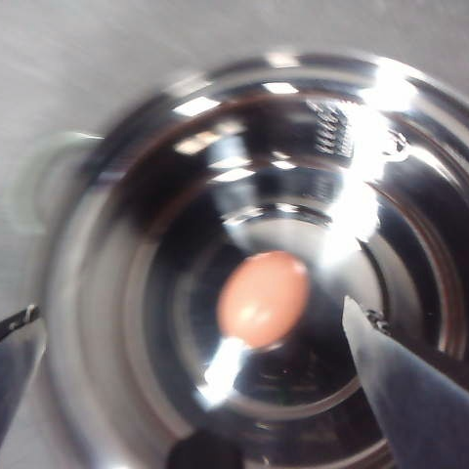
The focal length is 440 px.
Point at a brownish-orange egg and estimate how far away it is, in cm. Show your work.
Location: (263, 298)
Endpoints: (244, 342), (284, 252)
Size in the image = sqrt((284 - 244)^2 + (342 - 252)^2) = 98 px
Actual size: about 5.5 cm
Distance from the camera = focal length * actual size / size in the image = 440 * 5.5 / 98 = 24.7 cm
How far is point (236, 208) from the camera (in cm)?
30.4
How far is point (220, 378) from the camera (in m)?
0.290
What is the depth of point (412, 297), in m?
0.255
